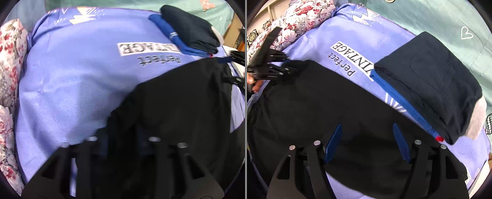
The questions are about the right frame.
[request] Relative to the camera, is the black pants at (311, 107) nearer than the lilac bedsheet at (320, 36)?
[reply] Yep.
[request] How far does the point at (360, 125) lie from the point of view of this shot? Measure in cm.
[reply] 16.9 centimeters.
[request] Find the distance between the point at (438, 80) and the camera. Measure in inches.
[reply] 4.7 inches.
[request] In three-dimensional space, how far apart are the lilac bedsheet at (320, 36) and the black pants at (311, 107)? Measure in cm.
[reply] 26.3 centimeters.
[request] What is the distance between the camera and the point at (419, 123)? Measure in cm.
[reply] 16.9 centimeters.
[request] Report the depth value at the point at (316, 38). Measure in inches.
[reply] 9.9 inches.
